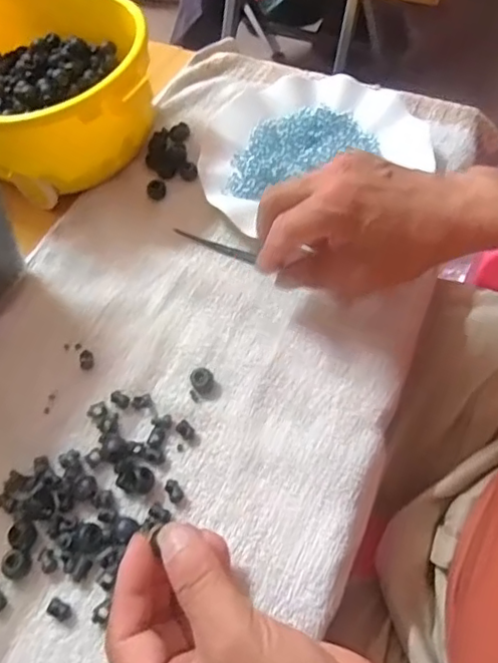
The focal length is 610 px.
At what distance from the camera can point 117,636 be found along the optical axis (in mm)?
292

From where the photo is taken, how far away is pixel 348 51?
1395mm

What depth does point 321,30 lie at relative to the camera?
1358mm

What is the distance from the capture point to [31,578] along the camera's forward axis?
36.3cm

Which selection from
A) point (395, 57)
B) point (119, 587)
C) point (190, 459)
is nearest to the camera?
point (119, 587)

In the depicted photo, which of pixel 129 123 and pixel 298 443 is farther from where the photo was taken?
pixel 129 123

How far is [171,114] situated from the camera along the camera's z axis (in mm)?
536

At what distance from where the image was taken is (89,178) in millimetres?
482

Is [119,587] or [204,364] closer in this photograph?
[119,587]

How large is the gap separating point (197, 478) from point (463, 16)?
1.34 m

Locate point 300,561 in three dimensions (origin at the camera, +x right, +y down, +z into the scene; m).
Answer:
(0.028, 0.124, 0.358)

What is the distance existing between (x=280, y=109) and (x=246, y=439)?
28.8cm

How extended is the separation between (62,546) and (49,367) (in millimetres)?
116

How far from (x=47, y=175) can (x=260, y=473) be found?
10.82 inches

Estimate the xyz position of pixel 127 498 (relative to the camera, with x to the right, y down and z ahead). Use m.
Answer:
(-0.072, 0.095, 0.377)

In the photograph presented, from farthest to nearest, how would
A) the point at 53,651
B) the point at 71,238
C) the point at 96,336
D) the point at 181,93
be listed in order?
the point at 181,93
the point at 71,238
the point at 96,336
the point at 53,651

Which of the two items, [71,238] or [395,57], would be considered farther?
[395,57]

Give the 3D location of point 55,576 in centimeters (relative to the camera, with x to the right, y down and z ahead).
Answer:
(-10.7, 13.3, 36.3)

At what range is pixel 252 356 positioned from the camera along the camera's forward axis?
1.375 ft

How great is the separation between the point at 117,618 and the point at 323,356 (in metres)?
0.19

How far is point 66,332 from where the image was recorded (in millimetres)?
436

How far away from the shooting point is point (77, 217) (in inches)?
19.31

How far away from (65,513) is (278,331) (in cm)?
17.2
